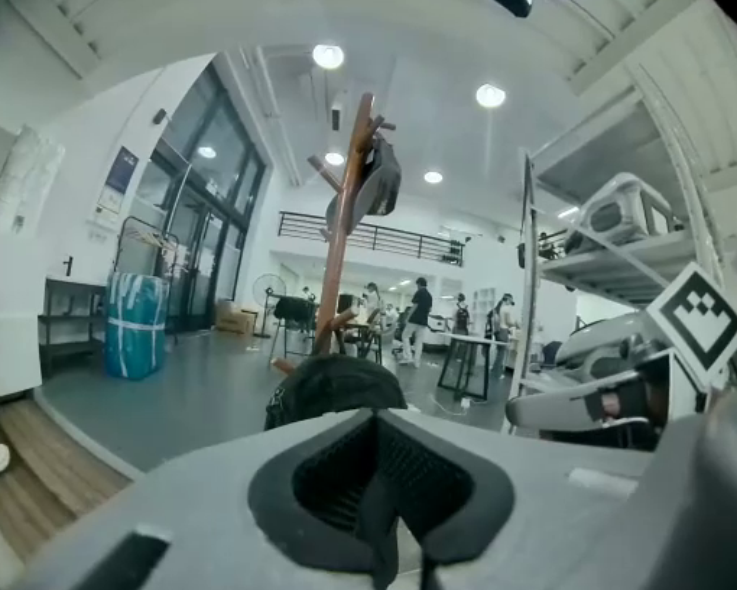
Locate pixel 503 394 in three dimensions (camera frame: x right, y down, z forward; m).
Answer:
(1.823, 1.328, 2.495)

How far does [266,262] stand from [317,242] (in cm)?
155.6

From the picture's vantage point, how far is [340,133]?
4471 millimetres

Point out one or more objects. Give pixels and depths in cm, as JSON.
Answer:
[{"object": "backpack", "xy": [333, 383], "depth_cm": 34.5}]

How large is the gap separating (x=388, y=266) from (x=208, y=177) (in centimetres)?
471.8

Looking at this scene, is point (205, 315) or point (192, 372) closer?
point (192, 372)

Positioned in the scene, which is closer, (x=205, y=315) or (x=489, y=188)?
(x=205, y=315)

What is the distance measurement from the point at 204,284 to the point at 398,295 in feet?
15.56

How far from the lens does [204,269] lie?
11.906 ft

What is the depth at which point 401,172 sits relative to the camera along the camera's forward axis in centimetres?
44.5

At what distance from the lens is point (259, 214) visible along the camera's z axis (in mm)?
5088

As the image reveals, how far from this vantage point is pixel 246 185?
4.62 m

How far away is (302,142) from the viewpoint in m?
4.82

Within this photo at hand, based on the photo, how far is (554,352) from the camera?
3059mm

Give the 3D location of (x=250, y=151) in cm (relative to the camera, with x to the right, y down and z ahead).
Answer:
(-280.3, -345.2, 435.4)

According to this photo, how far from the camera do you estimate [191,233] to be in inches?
122.55

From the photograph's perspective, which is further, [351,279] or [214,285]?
[351,279]

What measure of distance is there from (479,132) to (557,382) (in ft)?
17.54
